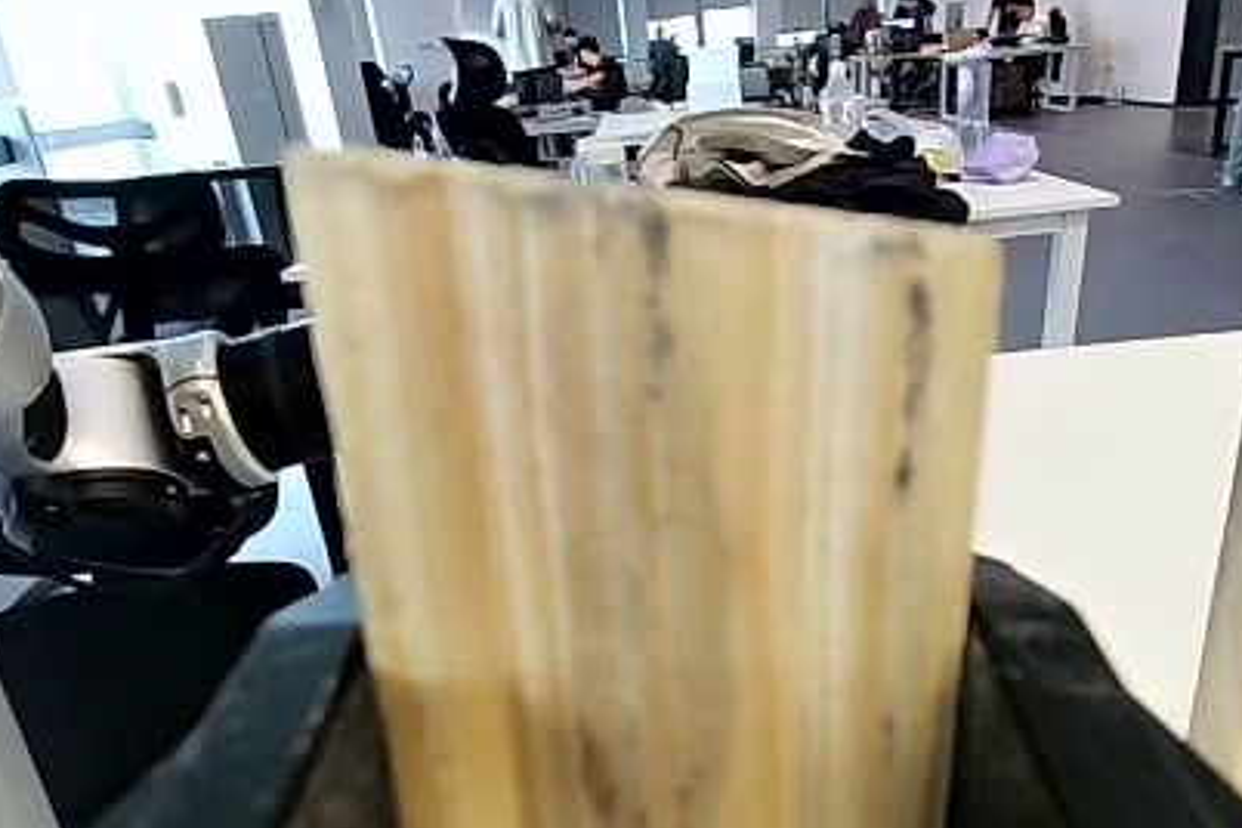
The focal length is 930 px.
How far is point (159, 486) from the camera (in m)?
0.373
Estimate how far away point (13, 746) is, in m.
0.201
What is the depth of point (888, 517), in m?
0.065
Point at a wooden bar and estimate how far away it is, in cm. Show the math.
Location: (662, 430)
Opposite edges: (366, 635), (957, 687)
Apparent size = sqrt((957 - 366)^2 + (687 - 635)^2) = 593 px
Actual size ≈ 4.4 cm
Distance from the camera = focal length * actual size / apparent size = 930 * 4.4 / 593 = 6.9 cm
